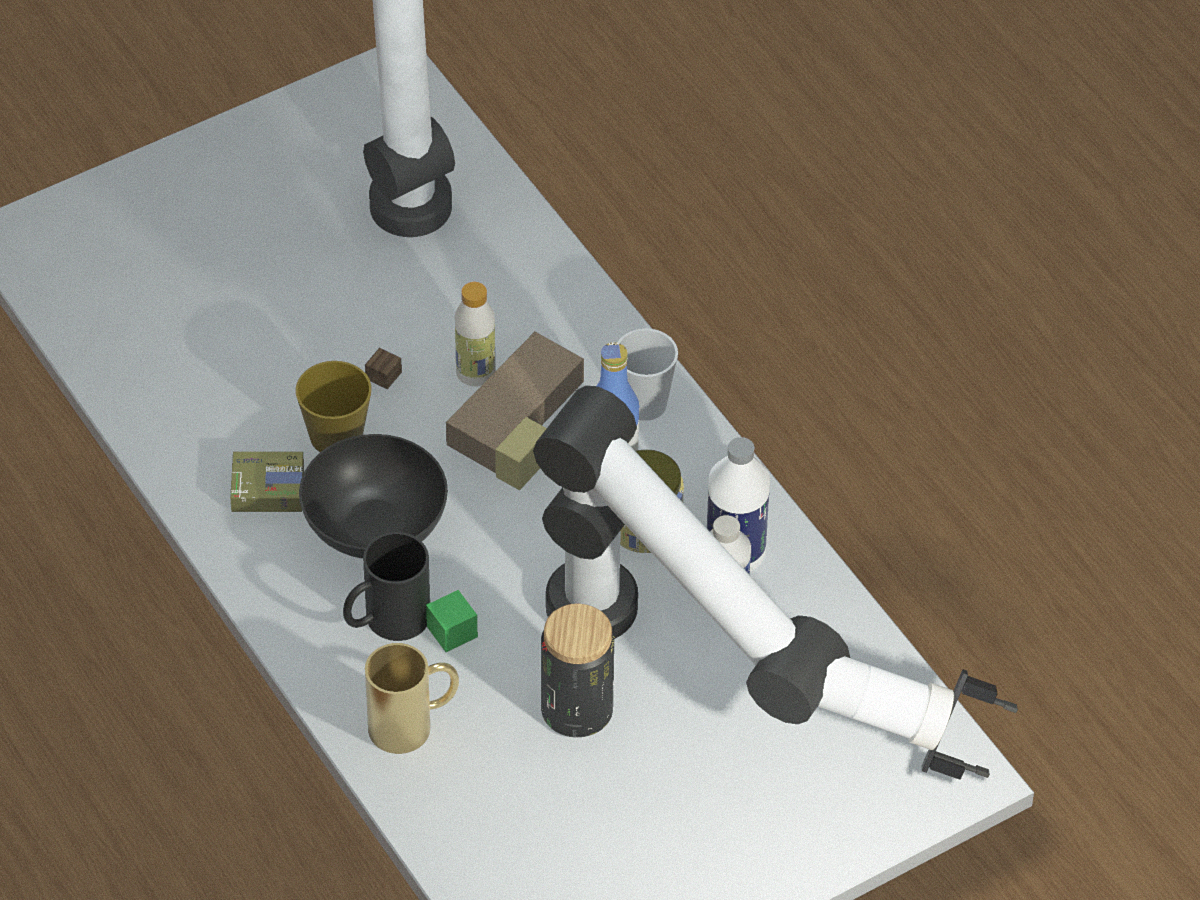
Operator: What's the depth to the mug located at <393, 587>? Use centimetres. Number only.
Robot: 500
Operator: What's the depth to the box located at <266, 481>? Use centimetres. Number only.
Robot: 519
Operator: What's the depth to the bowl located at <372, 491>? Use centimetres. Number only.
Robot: 521
